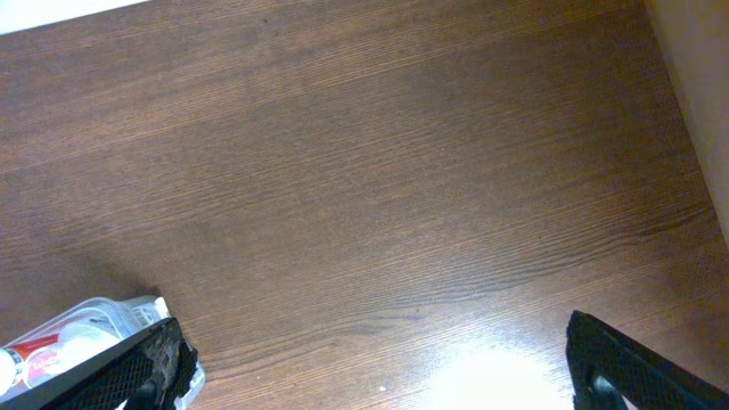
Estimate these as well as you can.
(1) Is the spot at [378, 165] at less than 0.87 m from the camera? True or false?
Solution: True.
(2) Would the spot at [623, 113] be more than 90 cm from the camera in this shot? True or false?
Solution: False.
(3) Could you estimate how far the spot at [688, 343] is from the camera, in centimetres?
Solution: Roughly 42.0 cm.
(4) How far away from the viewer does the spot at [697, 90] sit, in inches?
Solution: Roughly 16.7 in.
